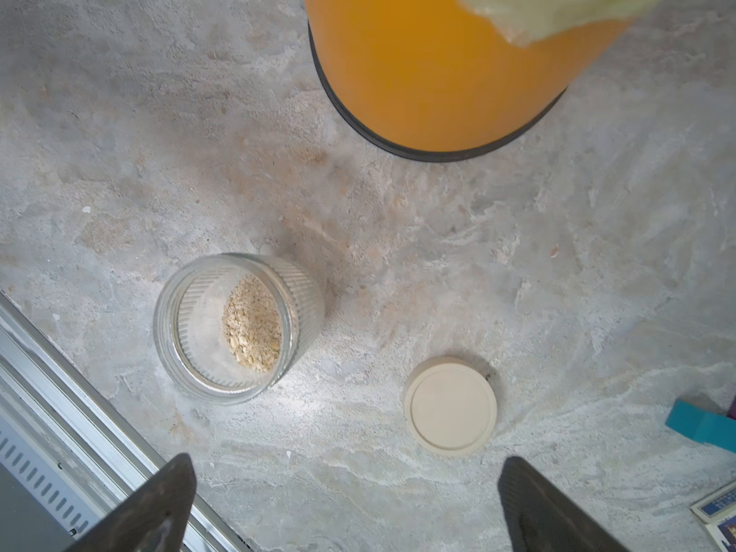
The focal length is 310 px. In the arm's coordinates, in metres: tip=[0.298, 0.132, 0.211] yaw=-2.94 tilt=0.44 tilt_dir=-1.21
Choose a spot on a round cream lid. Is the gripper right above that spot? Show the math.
Round cream lid: at (448, 395)
Going straight down, the gripper lands at: (366, 339)
Offset right in the picture ~ 0.075 m
Offset up in the picture ~ -0.044 m
Picture right, in the arm's axes = (cos(yaw), sin(yaw)) = (cos(-2.94), sin(-2.94)) = (-0.980, -0.200)
Picture up, in the arm's axes = (-sin(yaw), cos(yaw)) = (0.200, -0.980)
Move = offset right * picture right + offset up * picture up = 0.075 * (-0.980, -0.200) + (-0.044) * (0.200, -0.980) = (-0.082, 0.028) m
Target = tip + move = (0.298, 0.132) + (-0.082, 0.028) = (0.216, 0.160) m
Length of the move = sqrt((-0.082)**2 + 0.028**2) = 0.087 m
Lined up (within 0.02 m)? 0.087 >= 0.02, so no
